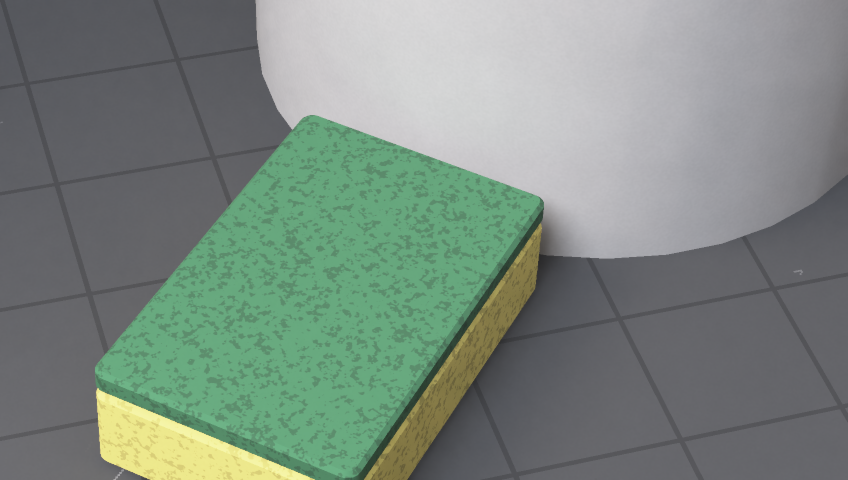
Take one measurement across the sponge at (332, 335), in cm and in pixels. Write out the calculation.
Physical size ≈ 6.6 cm
Opposite edges: (197, 245), (450, 414)
Size in pixels = √((450 - 197)² + (414 - 245)²) = 304 px
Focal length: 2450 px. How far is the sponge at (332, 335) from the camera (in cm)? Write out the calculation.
Distance = focal length · physical size / size in pixels = 2450 · 6.6 / 304 = 53.2 cm
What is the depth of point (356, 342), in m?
0.52
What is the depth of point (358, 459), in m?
0.49
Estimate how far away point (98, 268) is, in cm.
57.1
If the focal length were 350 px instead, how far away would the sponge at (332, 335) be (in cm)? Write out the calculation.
Distance = focal length · physical size / size in pixels = 350 · 6.6 / 304 = 7.6 cm
